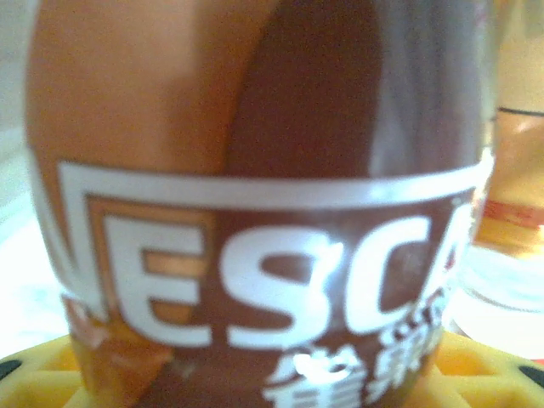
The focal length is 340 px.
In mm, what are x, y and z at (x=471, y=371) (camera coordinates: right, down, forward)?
(40, 32, 64)

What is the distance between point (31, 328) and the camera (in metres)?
0.166

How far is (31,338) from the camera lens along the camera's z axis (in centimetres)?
16.9

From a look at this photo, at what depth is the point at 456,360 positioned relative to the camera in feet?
0.223

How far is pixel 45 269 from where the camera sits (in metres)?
0.149

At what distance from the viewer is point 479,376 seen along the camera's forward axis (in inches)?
2.34

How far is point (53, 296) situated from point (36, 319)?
0.79 inches

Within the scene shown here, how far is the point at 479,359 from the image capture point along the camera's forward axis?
0.066 metres

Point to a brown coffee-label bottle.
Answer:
(254,212)

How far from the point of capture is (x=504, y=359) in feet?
0.216

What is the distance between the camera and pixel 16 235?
0.142m

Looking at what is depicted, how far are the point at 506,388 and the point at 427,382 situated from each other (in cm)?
1.3

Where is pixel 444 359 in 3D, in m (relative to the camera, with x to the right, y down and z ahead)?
(0.037, 0.032, 0.070)
